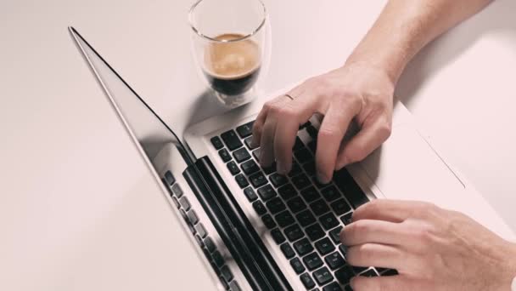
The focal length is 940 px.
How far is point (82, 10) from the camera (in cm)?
121.0
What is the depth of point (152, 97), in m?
1.129
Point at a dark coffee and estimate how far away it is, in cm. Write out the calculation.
Position in the image: (232, 64)
Edge pixels: (227, 94), (237, 34)
Apparent size = √((237 - 227)² + (94 - 34)²) = 61 px
Real size ≈ 7.0 cm
Depth = focal length · real size / apparent size = 940 · 7.0 / 61 = 107.9 cm
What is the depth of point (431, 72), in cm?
111.6
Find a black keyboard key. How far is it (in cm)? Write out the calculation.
Position in the image: (350, 188)
Edge pixels: (337, 171), (361, 203)
Apparent size = √((361 - 337)² + (203 - 171)²) = 40 px
Real size ≈ 4.4 cm
Depth = focal length · real size / apparent size = 940 · 4.4 / 40 = 103.4 cm
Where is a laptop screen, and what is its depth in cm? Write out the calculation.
Position in the image: (129, 103)
Edge pixels: (71, 28), (187, 161)
Apparent size = √((187 - 71)² + (161 - 28)²) = 176 px
Real size ≈ 18.1 cm
Depth = focal length · real size / apparent size = 940 · 18.1 / 176 = 96.7 cm
